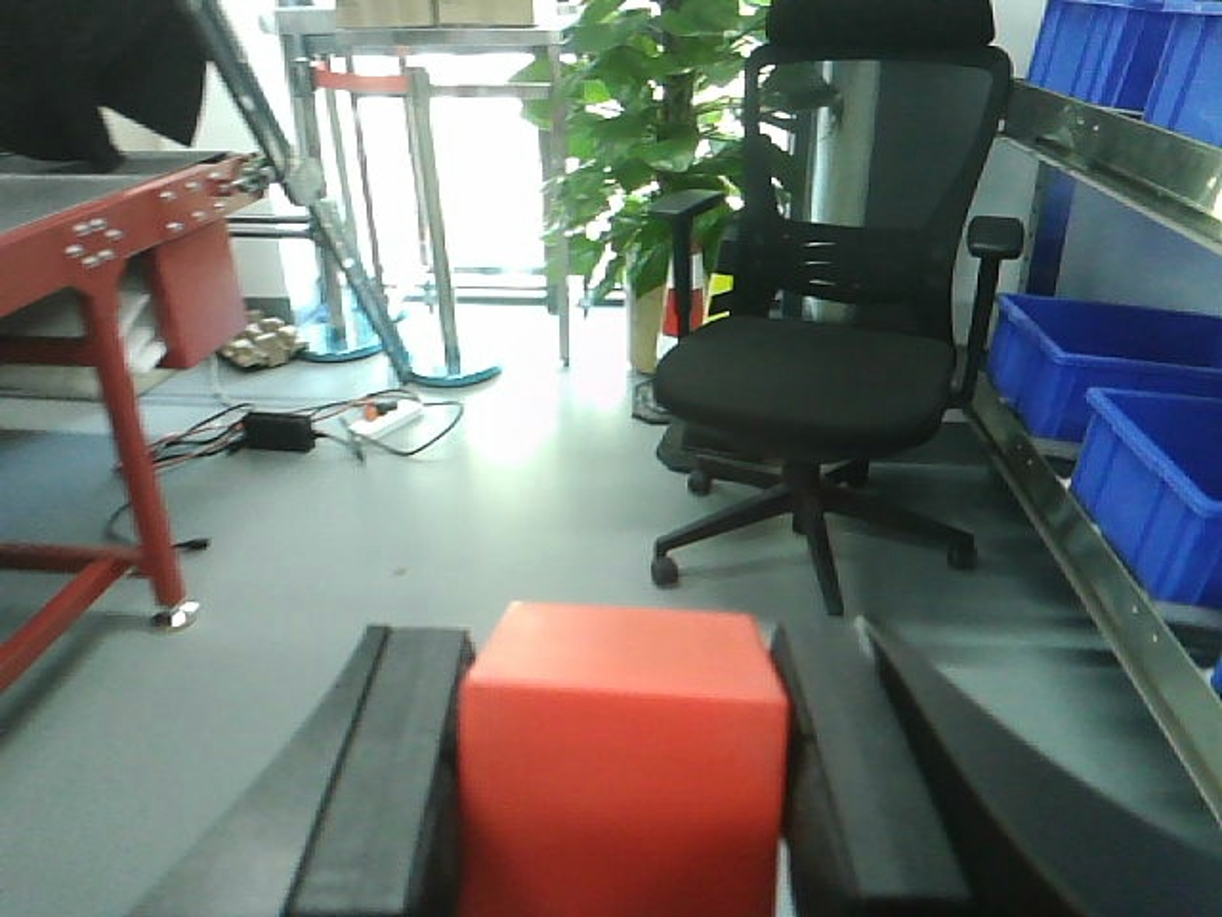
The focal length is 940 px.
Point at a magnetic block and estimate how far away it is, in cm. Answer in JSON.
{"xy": [621, 730], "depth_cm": 8.6}
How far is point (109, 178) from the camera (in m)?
1.665
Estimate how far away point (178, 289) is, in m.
1.723
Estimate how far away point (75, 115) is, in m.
1.681
